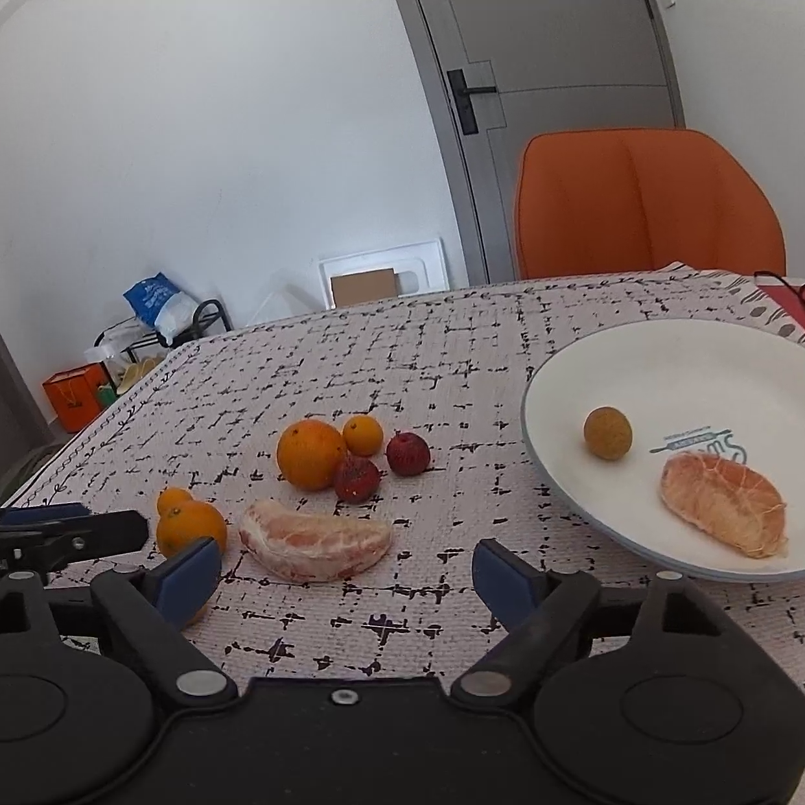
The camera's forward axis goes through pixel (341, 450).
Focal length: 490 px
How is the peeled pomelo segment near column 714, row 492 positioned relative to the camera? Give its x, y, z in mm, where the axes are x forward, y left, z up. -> (162, -159, -28)
